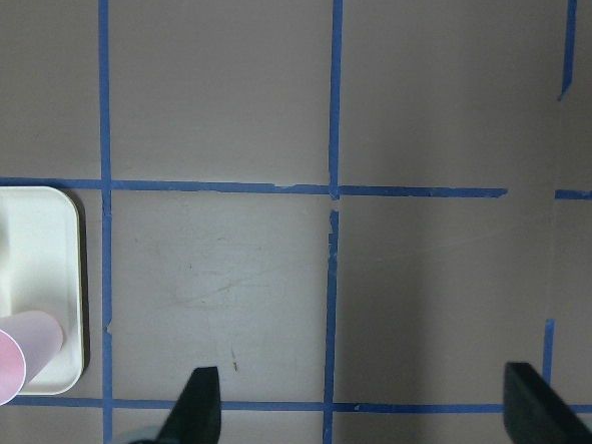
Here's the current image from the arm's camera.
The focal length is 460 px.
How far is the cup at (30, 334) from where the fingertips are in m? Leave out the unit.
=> 0.409
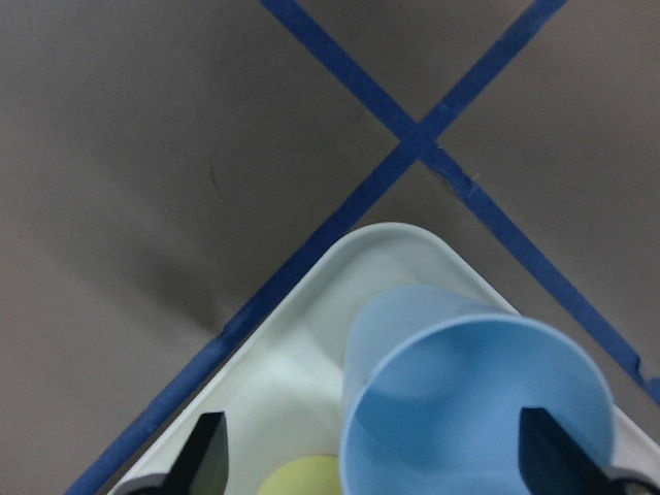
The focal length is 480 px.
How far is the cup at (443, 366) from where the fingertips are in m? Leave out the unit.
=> 0.057
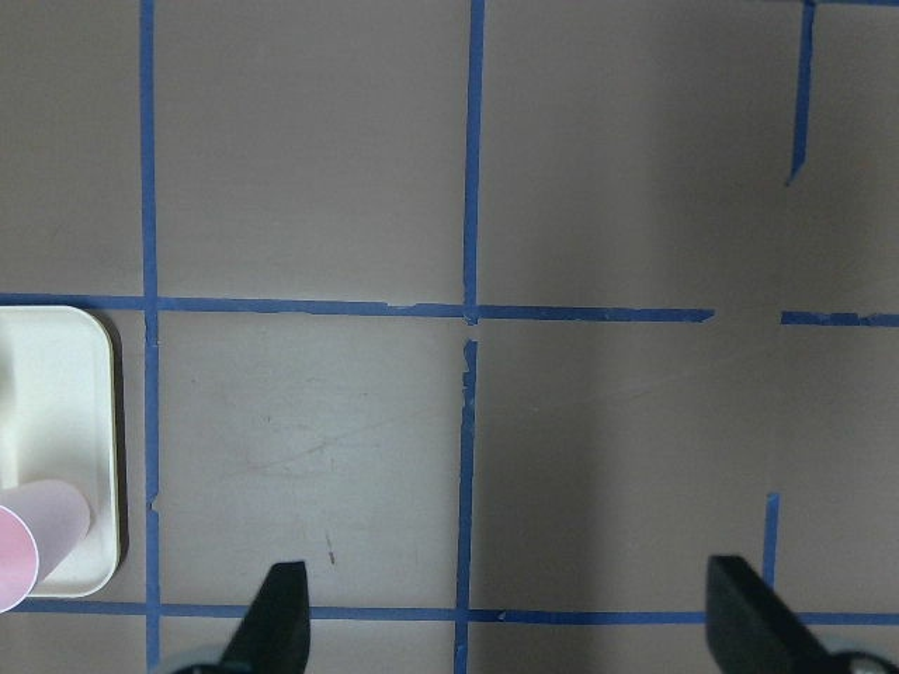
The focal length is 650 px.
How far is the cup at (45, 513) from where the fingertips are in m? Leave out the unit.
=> 0.410
